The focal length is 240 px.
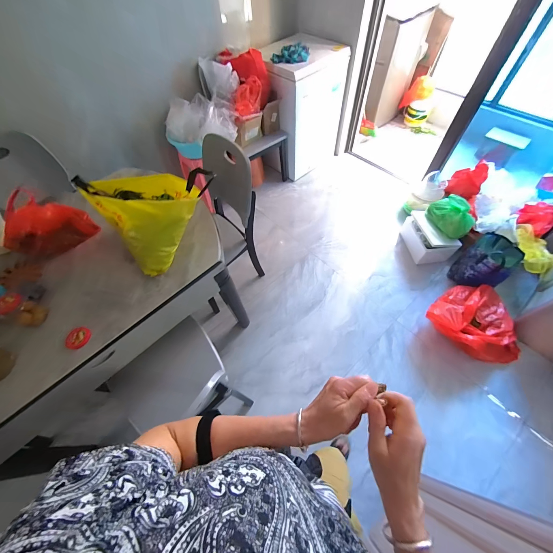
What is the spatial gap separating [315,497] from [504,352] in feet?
5.009

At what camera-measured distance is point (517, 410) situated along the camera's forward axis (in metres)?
1.227

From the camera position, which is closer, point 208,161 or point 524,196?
point 208,161

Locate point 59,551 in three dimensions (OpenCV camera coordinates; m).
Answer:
(-0.130, 0.165, 0.146)

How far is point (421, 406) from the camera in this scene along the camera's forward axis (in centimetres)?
129.8

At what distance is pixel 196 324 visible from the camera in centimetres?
110.7

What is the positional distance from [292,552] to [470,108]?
7.263ft

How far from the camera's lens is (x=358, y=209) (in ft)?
8.951

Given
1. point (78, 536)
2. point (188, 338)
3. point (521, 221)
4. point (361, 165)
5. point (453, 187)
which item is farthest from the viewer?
point (361, 165)

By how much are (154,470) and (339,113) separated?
2.505 meters

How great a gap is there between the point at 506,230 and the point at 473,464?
1270mm

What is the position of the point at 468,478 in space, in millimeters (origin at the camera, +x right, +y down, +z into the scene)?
(916, 965, 1171)

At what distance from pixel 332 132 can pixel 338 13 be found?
848 mm

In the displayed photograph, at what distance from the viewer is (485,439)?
1207mm

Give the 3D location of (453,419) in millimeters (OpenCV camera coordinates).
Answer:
(913, 736, 1260)

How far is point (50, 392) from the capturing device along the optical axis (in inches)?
29.17

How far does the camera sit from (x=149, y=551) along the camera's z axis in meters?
0.166

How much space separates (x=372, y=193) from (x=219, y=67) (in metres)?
1.832

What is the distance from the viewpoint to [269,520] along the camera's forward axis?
0.718 feet

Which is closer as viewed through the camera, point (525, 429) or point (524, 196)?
point (525, 429)

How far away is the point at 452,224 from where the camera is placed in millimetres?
1536

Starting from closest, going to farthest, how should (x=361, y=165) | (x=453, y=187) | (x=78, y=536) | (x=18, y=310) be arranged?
(x=78, y=536), (x=18, y=310), (x=453, y=187), (x=361, y=165)

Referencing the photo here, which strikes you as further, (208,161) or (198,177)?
(208,161)
